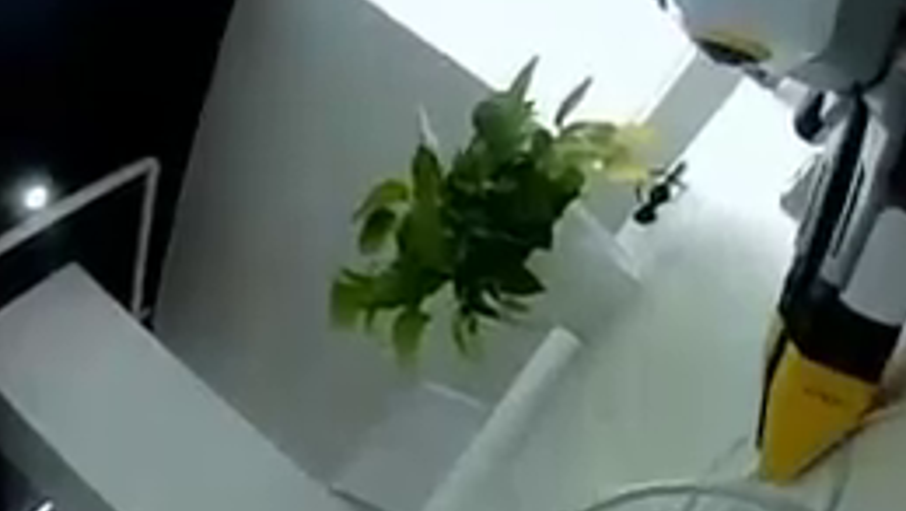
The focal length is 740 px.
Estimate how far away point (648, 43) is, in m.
2.164
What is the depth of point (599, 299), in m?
0.913
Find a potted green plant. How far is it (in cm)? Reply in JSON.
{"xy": [453, 232], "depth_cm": 86.5}
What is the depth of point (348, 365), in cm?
362.3
